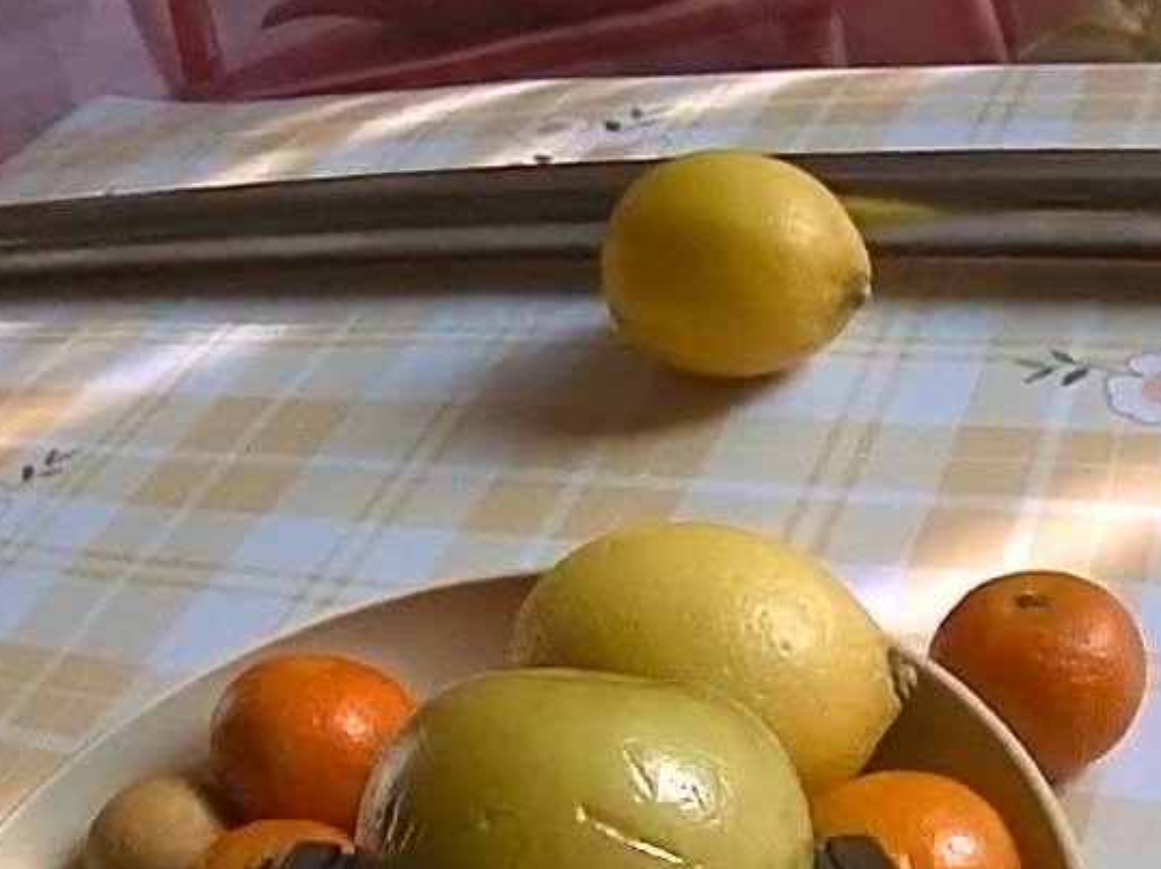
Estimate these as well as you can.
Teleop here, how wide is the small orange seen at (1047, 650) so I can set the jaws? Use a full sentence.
To grasp the small orange seen at (1047, 650), the gripper must open about 3.5 cm.

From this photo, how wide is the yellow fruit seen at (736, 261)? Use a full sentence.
The width of the yellow fruit seen at (736, 261) is 6.3 cm.

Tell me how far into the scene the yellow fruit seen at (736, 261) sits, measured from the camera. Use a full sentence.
From where the picture was taken, the yellow fruit seen at (736, 261) is about 36.1 cm away.

